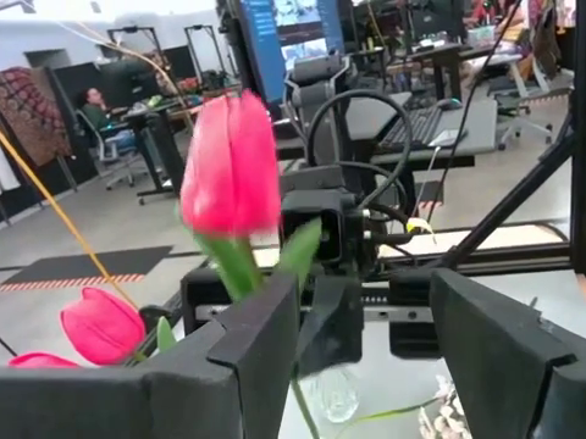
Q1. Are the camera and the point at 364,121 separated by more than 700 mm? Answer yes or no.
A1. yes

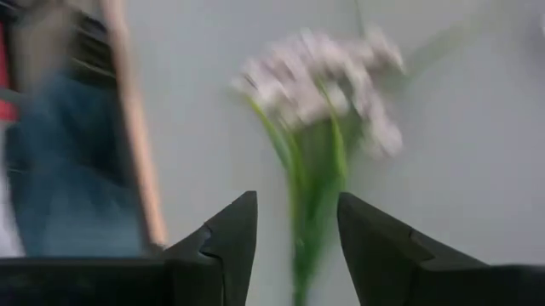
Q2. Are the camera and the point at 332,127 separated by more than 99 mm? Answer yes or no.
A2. yes

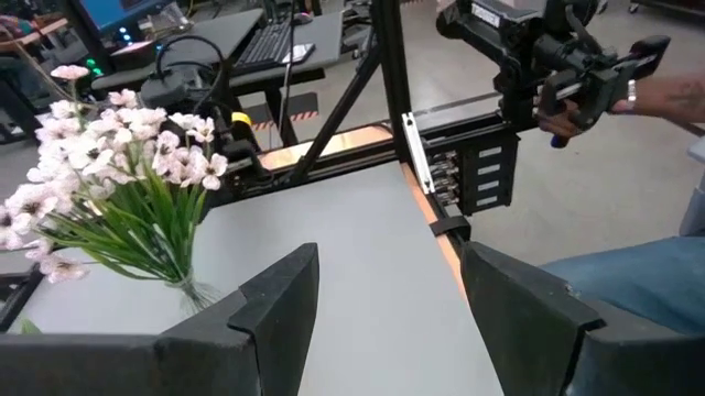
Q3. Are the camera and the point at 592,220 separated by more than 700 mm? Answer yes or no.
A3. yes

